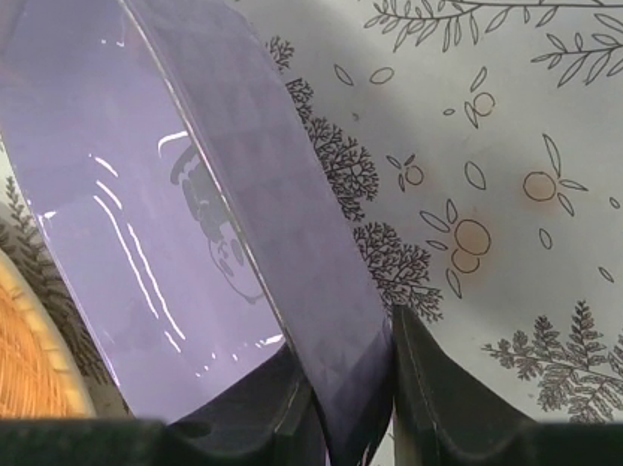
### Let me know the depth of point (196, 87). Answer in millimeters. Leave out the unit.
95

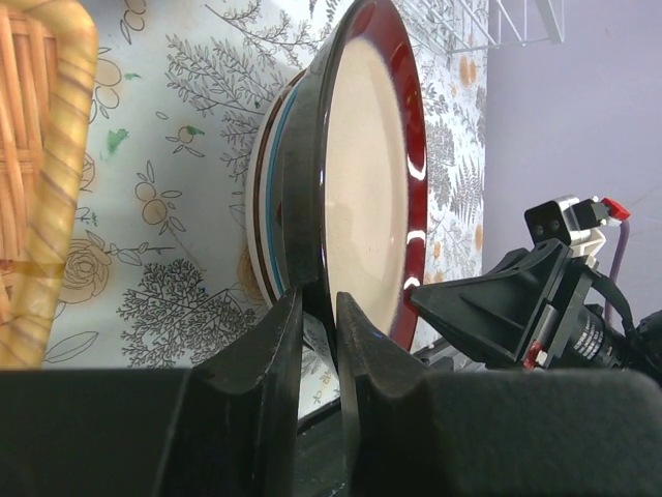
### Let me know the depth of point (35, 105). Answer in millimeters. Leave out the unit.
118

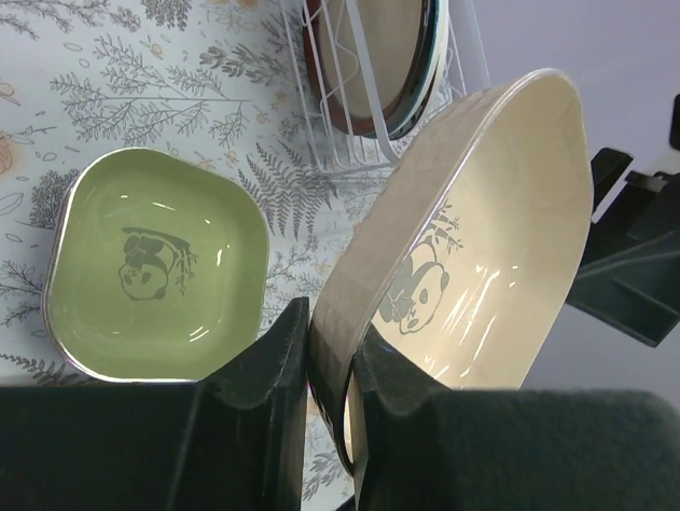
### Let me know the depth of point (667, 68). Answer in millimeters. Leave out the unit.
612

